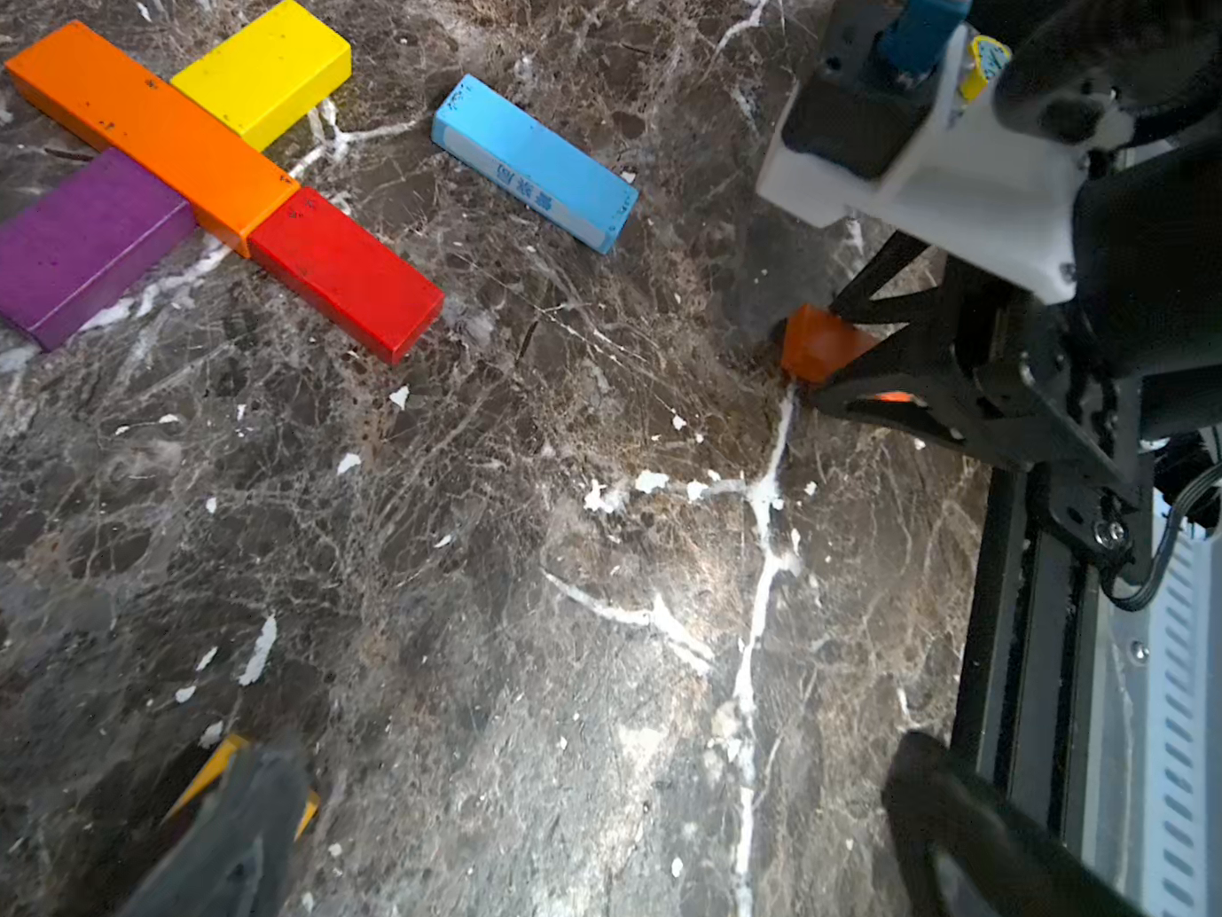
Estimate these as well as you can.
Which of the yellow block near column 262, row 73 and the purple block near column 69, row 246 is the camera farther from?
A. the purple block
B. the yellow block
Answer:
B. the yellow block
I'm curious how long the light blue block near column 533, row 163 is.
A. 0.05 metres
B. 0.09 metres
C. 0.16 metres
Answer:
B. 0.09 metres
How far apart are the long orange bar near column 152, row 128 and the light blue block near column 533, row 163 in real space, point to point?
A. 0.02 metres
B. 0.13 metres
C. 0.07 metres
D. 0.03 metres
Answer:
B. 0.13 metres
Grasp planning: width of the light blue block near column 533, row 163?
A. 0.05 metres
B. 0.02 metres
C. 0.03 metres
Answer:
C. 0.03 metres
Not the pixel distance, the real one: how far is the red block near column 344, row 273 from the yellow block near column 262, row 73?
A. 0.16 metres
B. 0.08 metres
C. 0.12 metres
Answer:
B. 0.08 metres
To pick up the long orange bar near column 152, row 128, how wide is it across?
A. 0.03 metres
B. 0.01 metres
Answer:
A. 0.03 metres
Estimate the red block near column 344, row 273's real width, not how big it looks in the image.
A. 0.03 metres
B. 0.11 metres
C. 0.06 metres
Answer:
A. 0.03 metres
